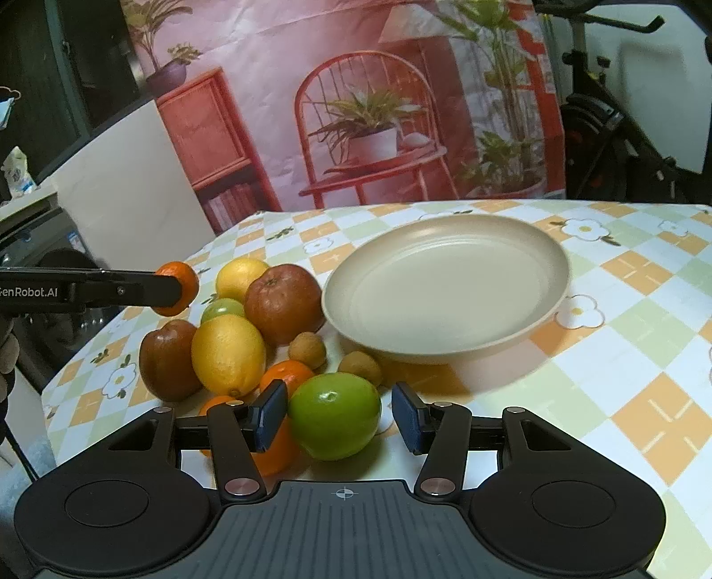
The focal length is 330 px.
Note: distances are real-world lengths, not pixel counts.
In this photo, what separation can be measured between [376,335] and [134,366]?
0.927ft

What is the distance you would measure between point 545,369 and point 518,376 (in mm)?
18

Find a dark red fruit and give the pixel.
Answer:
[167,359]

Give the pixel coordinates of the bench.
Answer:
[645, 401]

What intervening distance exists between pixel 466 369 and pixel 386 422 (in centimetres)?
5.9

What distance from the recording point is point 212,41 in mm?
614

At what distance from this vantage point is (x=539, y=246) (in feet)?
0.777

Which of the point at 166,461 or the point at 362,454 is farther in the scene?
the point at 362,454

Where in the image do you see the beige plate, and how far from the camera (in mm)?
[450, 285], 259 mm

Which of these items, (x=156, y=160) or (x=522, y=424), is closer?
(x=522, y=424)

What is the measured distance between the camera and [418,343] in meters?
0.219

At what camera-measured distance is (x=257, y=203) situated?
88.5cm

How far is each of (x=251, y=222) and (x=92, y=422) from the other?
504 millimetres

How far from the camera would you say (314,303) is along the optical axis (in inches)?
10.03

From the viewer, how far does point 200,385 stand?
25.3cm

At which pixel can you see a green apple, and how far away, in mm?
(335, 417), 129 mm

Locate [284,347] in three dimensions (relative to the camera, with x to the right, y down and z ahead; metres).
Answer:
(-0.046, 0.029, 0.265)

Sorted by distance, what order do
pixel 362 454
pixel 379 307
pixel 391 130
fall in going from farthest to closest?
pixel 391 130
pixel 379 307
pixel 362 454

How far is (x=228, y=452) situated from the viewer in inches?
2.76

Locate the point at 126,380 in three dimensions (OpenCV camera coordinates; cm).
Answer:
(-24.1, 7.7, 31.0)

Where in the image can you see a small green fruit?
[223,310]

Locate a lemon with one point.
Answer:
(228, 354)

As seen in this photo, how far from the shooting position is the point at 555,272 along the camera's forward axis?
0.210 metres
